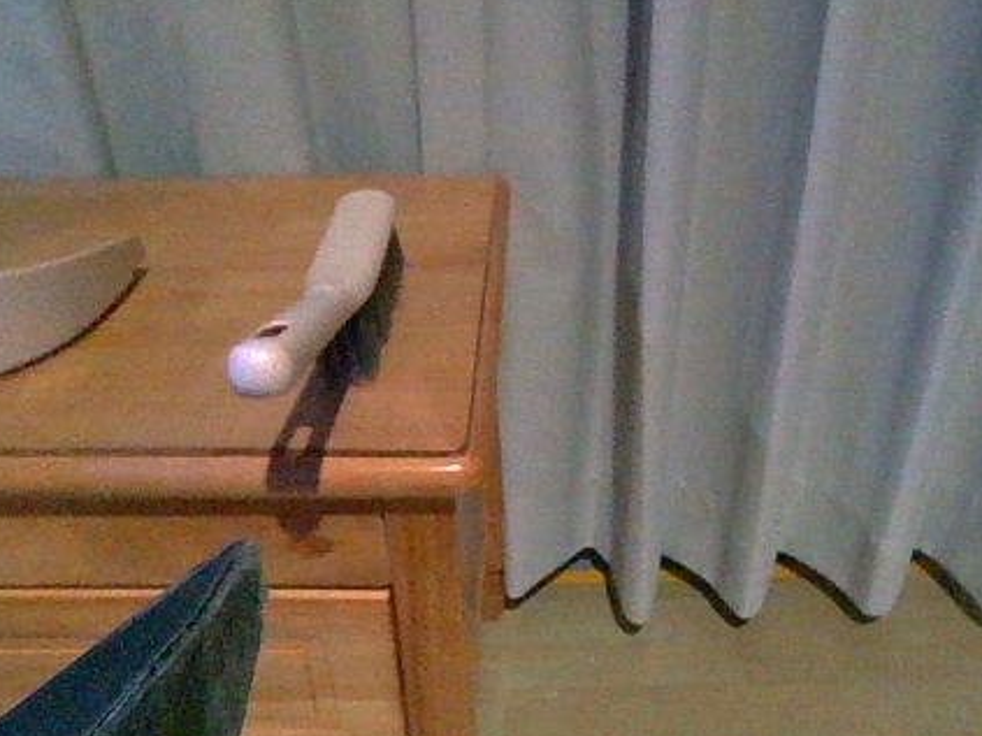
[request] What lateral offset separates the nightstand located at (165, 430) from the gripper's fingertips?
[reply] 0.209 meters to the left
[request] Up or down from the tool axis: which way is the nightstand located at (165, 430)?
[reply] Down
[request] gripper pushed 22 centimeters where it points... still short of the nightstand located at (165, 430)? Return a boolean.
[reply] True
